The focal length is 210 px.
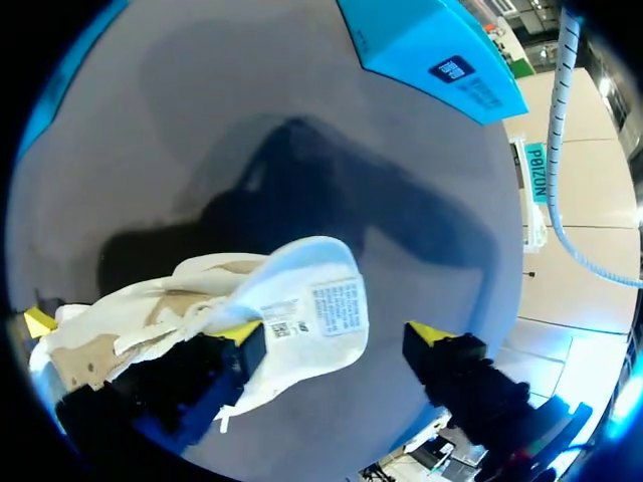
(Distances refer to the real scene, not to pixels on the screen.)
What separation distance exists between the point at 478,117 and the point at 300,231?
1.496 ft

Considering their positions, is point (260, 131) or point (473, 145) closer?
point (260, 131)

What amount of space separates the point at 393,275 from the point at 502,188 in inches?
17.56

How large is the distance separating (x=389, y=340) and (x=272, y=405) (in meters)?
0.147

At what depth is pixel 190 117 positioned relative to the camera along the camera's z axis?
118mm

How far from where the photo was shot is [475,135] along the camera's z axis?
32.7 centimetres

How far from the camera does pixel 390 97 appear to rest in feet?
0.694

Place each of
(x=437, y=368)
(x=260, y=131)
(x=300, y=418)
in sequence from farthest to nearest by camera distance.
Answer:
(x=300, y=418) → (x=260, y=131) → (x=437, y=368)

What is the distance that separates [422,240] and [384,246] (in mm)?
62

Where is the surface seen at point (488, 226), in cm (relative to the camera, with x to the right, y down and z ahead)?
(30.7, -4.1, 34.3)

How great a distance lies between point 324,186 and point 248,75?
134 mm

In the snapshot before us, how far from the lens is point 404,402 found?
0.821ft

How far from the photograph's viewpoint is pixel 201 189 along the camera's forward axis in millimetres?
131

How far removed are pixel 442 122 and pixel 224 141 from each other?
0.313m

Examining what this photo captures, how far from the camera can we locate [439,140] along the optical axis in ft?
0.845

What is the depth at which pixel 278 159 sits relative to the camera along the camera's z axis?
0.157m

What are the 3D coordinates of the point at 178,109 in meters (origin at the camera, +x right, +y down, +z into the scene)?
(-0.131, -0.114, 0.111)

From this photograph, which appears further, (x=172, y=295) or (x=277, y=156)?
(x=277, y=156)

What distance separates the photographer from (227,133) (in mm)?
135

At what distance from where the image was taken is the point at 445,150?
0.264 m

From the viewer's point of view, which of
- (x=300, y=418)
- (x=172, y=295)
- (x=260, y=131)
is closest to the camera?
(x=172, y=295)

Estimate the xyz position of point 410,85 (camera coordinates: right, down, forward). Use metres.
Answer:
(0.110, -0.237, 0.230)

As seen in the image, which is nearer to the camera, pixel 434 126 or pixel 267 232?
pixel 267 232
